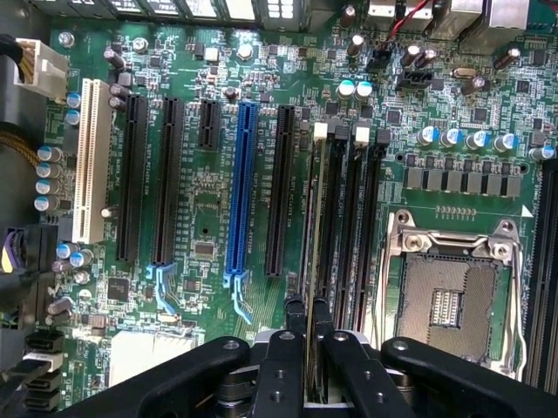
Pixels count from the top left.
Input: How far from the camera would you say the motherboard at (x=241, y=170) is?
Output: 18.1 centimeters
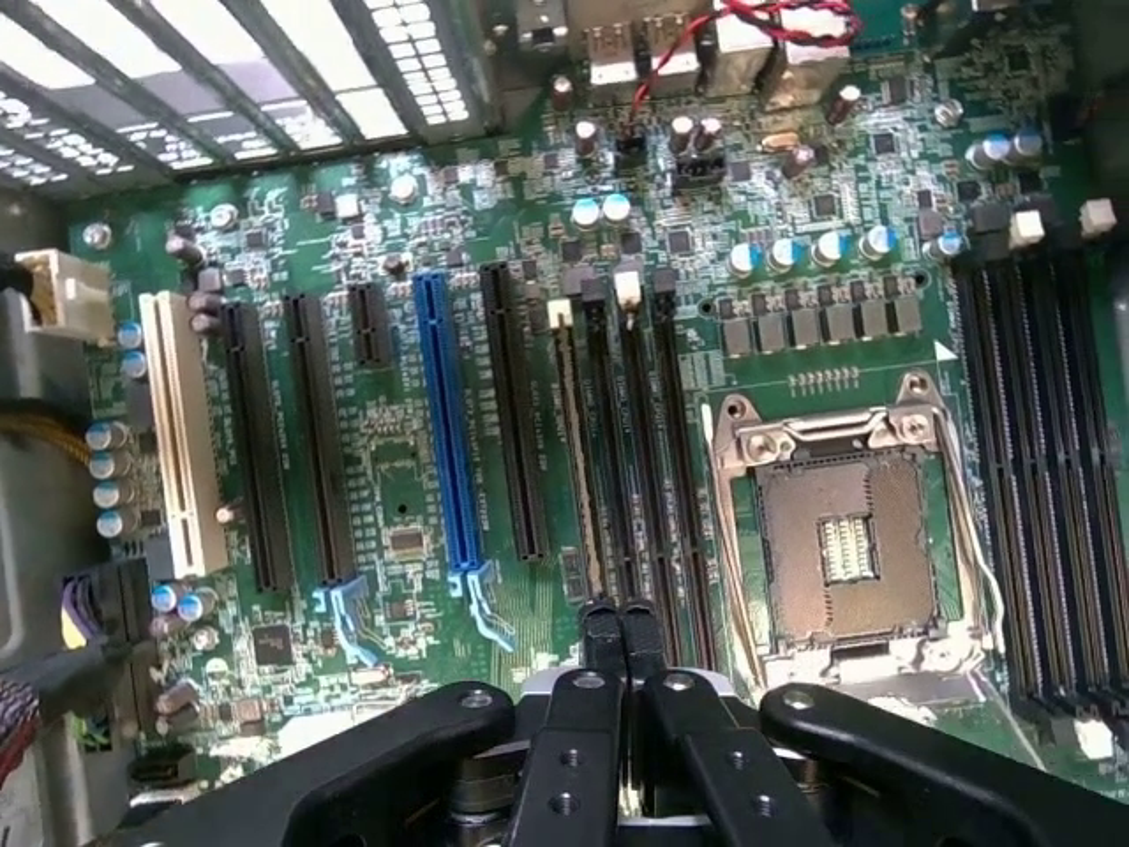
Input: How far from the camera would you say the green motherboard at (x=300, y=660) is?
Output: 22.1 centimeters
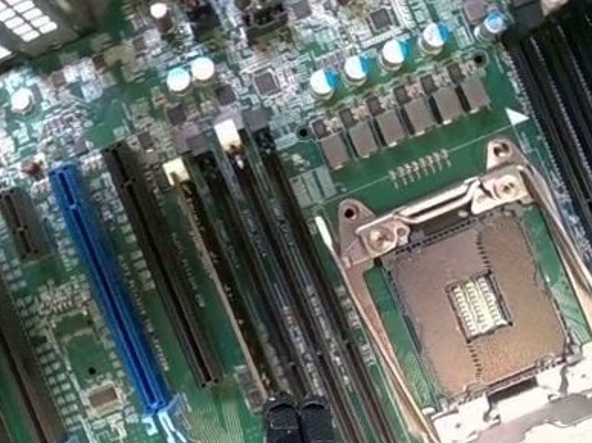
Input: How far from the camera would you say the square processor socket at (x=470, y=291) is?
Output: 21.0 centimeters
